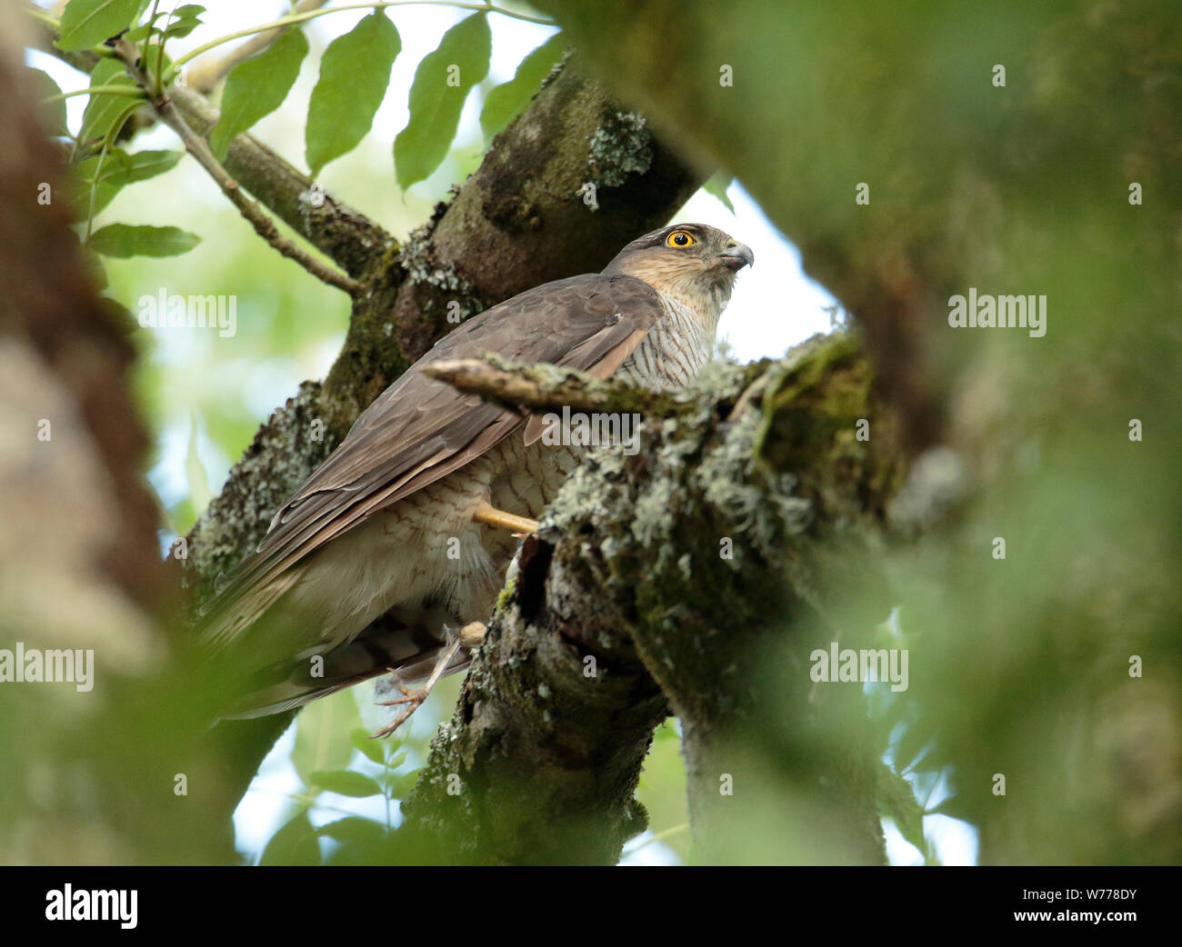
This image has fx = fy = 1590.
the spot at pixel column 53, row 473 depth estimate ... 299mm
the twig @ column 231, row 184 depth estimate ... 619mm
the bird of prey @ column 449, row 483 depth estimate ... 630mm
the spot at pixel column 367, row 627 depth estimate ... 656mm
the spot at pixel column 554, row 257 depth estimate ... 689mm
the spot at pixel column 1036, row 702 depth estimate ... 310mm
